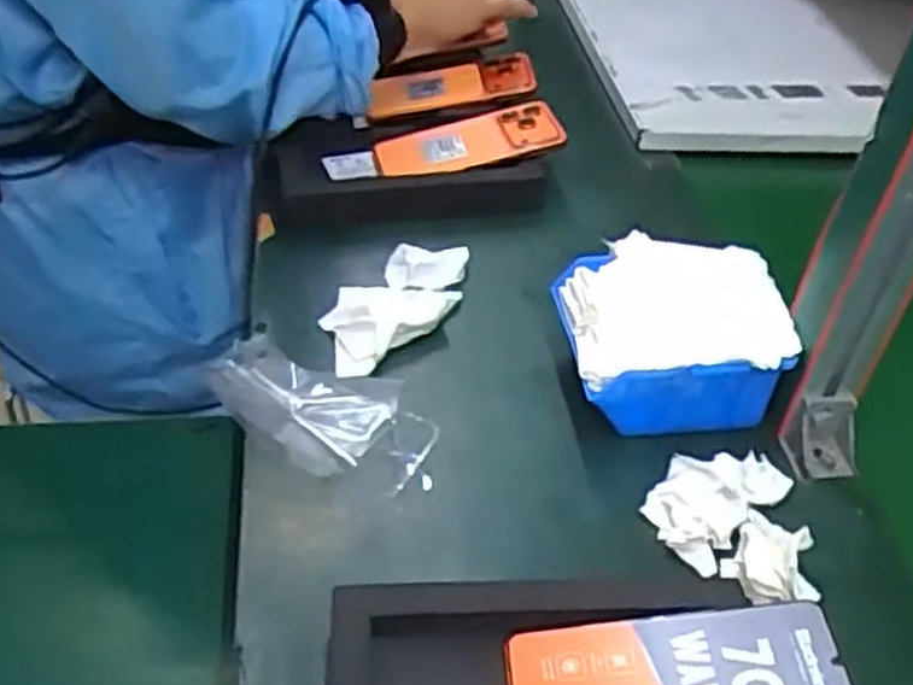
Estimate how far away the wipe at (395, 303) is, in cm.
71.6
